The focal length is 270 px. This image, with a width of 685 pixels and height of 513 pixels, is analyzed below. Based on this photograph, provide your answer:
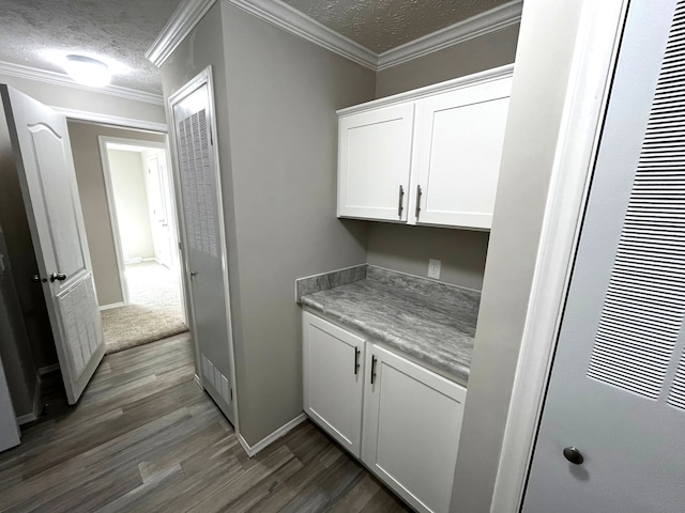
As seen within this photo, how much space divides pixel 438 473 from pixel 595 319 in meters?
0.97

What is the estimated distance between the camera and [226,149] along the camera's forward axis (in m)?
1.32

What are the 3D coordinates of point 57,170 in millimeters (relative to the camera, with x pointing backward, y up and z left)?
(-2031, 644, 2133)

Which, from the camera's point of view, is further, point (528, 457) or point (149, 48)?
point (149, 48)

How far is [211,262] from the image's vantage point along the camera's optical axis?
1.68 metres

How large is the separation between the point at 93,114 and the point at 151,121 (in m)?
0.43

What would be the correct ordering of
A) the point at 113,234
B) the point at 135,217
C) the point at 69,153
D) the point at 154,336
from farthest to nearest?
1. the point at 135,217
2. the point at 113,234
3. the point at 154,336
4. the point at 69,153

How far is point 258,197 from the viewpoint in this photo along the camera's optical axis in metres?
1.40

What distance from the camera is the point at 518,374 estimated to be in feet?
2.43

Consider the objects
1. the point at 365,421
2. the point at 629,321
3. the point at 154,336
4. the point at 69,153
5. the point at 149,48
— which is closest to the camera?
the point at 629,321

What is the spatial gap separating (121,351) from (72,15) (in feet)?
8.69

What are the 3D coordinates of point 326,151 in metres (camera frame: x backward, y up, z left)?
(-1.67, 0.65, 0.10)

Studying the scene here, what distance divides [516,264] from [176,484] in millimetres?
1980

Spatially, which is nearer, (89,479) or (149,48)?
(89,479)

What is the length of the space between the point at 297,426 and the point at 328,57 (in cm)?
236

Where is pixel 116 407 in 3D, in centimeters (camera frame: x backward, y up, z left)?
(-200, -112, 167)

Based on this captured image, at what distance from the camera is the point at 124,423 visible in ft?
6.13

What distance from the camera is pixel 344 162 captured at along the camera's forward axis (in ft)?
5.52

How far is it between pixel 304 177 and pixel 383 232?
0.69 meters

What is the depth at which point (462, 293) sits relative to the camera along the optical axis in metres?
1.57

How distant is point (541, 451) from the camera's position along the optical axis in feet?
2.40

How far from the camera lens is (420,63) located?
164 cm
